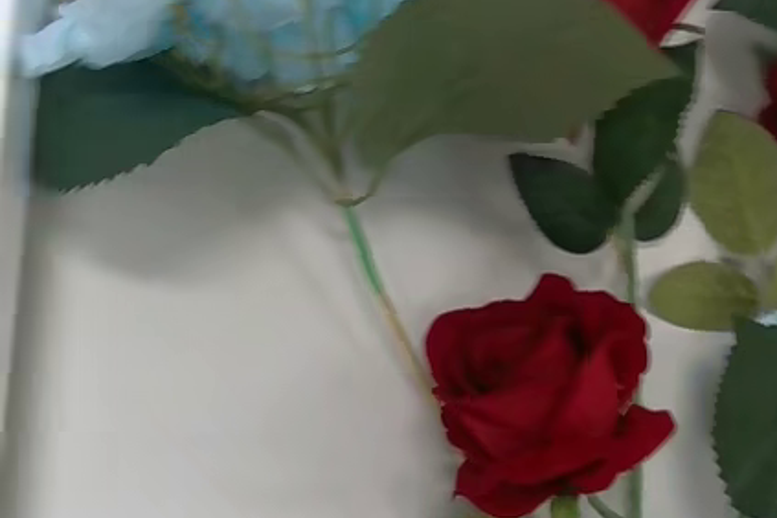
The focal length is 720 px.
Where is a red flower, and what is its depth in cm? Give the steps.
Position in the image: (551, 390)
Edges: (443, 421), (646, 363)
Span in the image = sqrt((646 - 443)^2 + (421 - 363)^2) = 211 px
True span: about 7.9 cm
Distance = focal length * true span / span in the image = 720 * 7.9 / 211 = 27.0 cm
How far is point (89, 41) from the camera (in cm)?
21.2
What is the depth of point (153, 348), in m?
0.265
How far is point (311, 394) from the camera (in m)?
0.284
